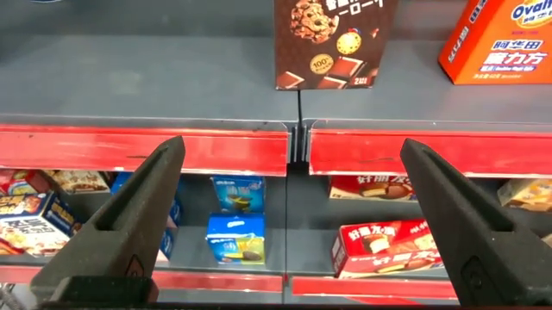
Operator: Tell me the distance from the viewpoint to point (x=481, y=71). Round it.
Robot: 25 centimetres.
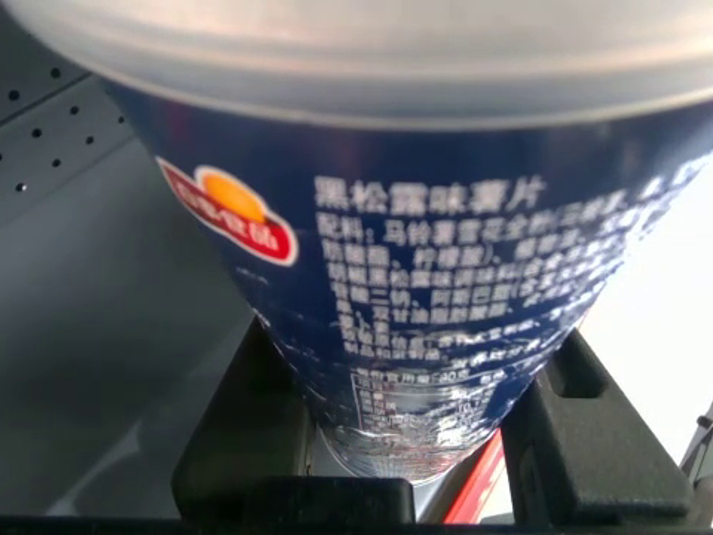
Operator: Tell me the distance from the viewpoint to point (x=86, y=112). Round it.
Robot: 29 centimetres.
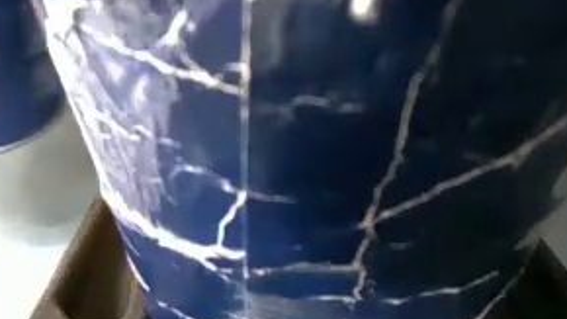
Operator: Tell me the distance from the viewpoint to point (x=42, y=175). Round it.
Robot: 28 centimetres.
